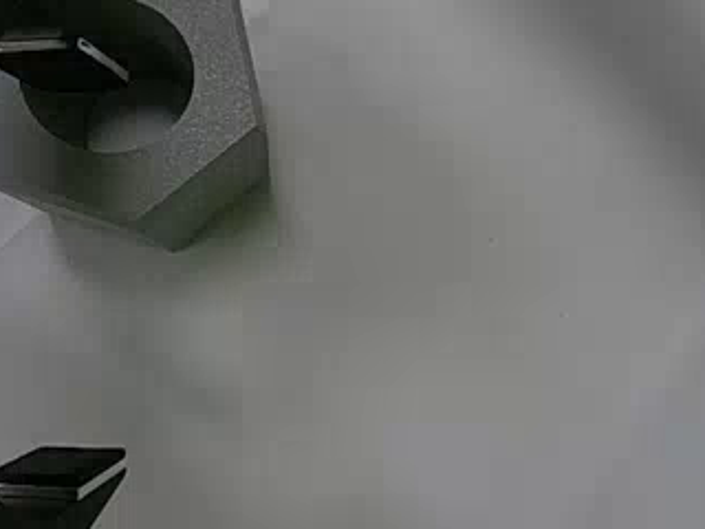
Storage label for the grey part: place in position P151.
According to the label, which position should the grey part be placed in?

The grey part should be placed in position P151.

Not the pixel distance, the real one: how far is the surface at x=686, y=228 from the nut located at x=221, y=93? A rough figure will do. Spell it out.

Twenty-three centimetres

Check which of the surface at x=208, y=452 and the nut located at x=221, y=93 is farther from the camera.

The surface at x=208, y=452

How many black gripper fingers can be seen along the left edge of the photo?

Two black gripper fingers can be seen.

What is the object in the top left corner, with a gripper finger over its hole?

It is a grey object shaped like a hex nut, with a round hole through it.

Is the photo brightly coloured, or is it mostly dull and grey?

The photo is mostly dull and grey.

